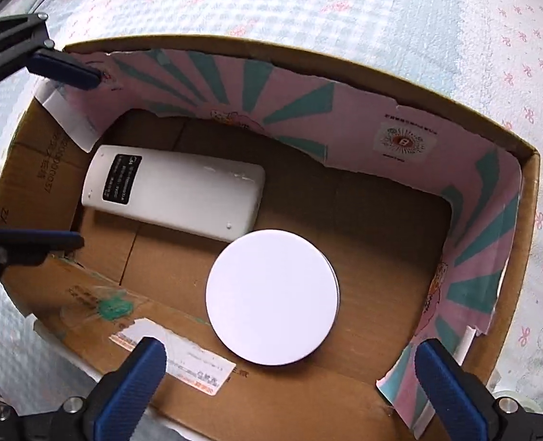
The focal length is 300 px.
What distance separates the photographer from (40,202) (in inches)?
7.22

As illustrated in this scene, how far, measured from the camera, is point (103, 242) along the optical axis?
8.91 inches

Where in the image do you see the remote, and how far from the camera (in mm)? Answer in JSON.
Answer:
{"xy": [173, 199], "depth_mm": 193}

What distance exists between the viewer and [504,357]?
0.137 meters

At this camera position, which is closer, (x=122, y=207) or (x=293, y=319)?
(x=293, y=319)

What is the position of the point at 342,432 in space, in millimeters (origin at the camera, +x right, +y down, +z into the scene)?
(31, 95, 106)

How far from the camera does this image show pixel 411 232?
17.3 centimetres

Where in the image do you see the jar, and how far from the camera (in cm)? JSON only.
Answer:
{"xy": [272, 297], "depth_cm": 13.9}

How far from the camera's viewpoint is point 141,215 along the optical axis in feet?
0.648

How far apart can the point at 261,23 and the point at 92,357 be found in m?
0.293

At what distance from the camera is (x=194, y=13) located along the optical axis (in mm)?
273

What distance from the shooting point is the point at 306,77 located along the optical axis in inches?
4.87

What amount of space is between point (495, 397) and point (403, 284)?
11.3 centimetres

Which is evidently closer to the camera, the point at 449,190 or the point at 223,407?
the point at 223,407

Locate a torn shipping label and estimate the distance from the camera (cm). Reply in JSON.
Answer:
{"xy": [178, 362], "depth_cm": 12.9}

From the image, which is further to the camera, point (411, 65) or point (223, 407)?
point (411, 65)

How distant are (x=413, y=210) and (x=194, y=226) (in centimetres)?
14.1

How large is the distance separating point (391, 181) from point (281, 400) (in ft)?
0.481

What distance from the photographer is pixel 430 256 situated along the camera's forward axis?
0.167m

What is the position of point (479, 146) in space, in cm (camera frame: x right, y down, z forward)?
(9.5, -3.8, 11.0)
